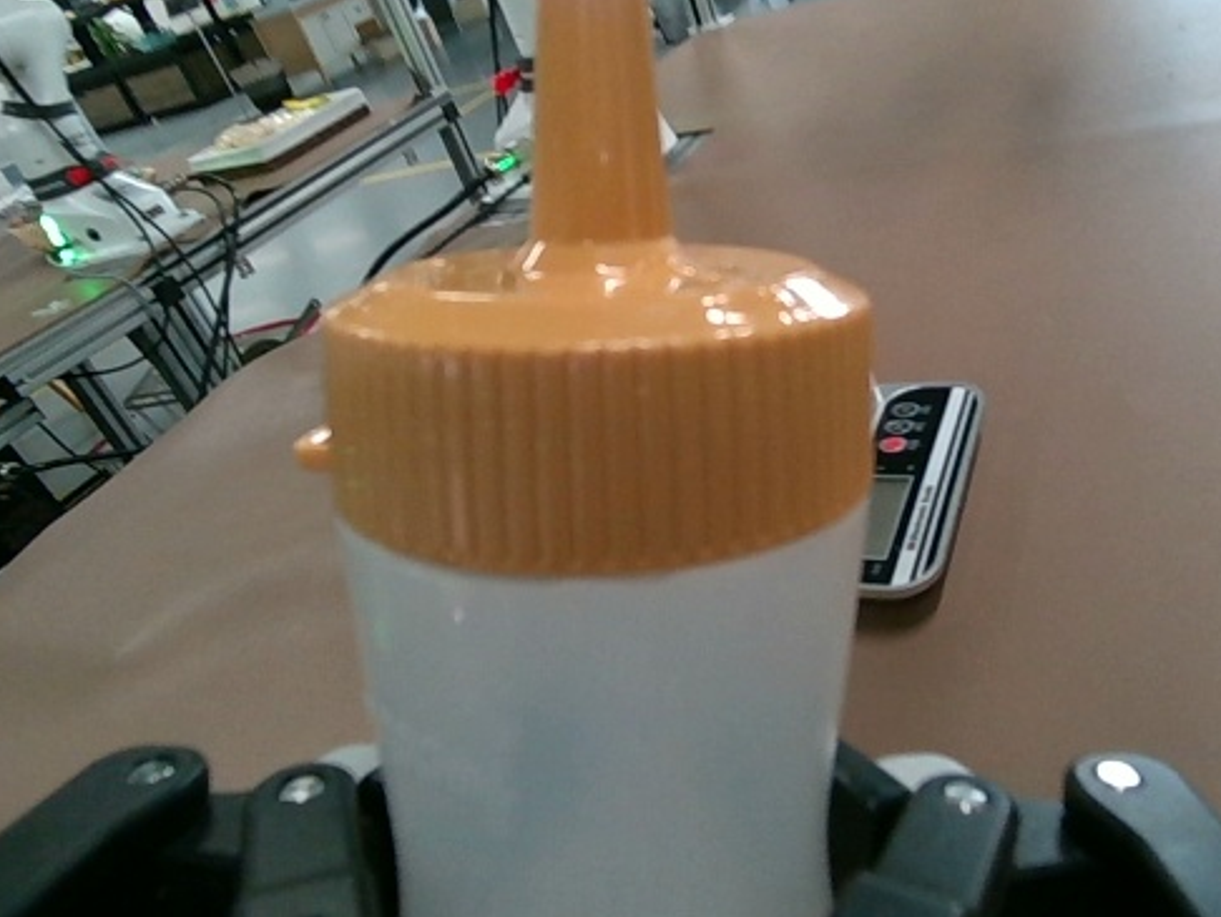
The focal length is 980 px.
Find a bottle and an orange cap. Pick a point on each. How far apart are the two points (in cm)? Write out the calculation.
Bottle: pixel (596, 453), depth ≈ 7.2 cm
Orange cap: pixel (596, 400), depth ≈ 7.2 cm
Gap across the image ≈ 0.4 cm
Depth gap = 7.2 - 7.2 = 0.0 cm
Total distance = sqrt(gap across the image^2 + depth gap^2) = sqrt(0.4^2 + 0.0^2) = 0.4 cm
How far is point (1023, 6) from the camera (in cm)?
117.1
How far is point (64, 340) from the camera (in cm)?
131.0
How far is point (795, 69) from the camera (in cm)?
123.2
